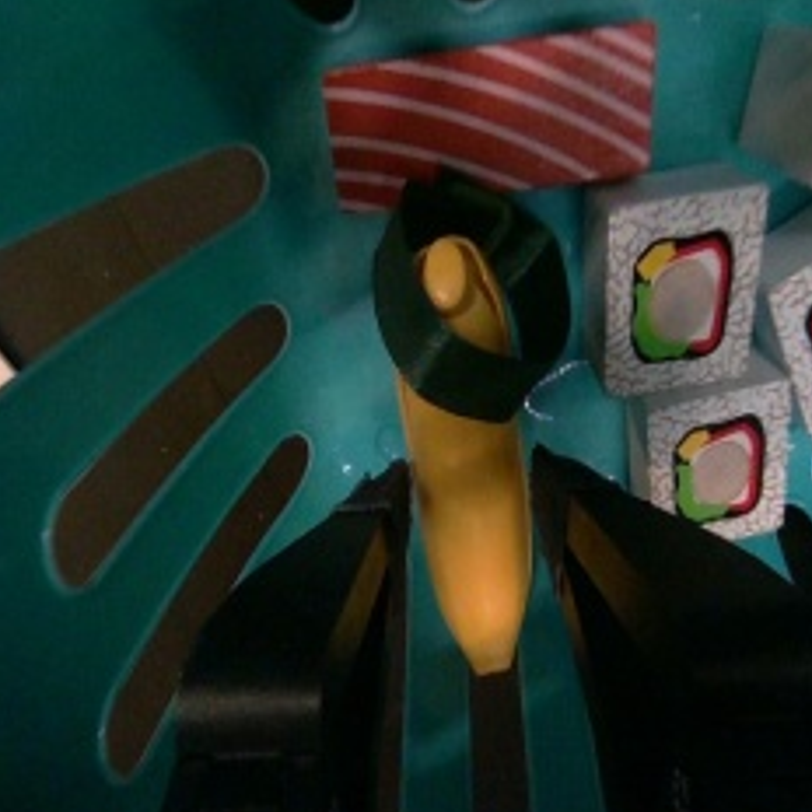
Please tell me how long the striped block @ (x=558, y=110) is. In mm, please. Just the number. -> 72
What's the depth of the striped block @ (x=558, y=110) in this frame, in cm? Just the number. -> 12.3
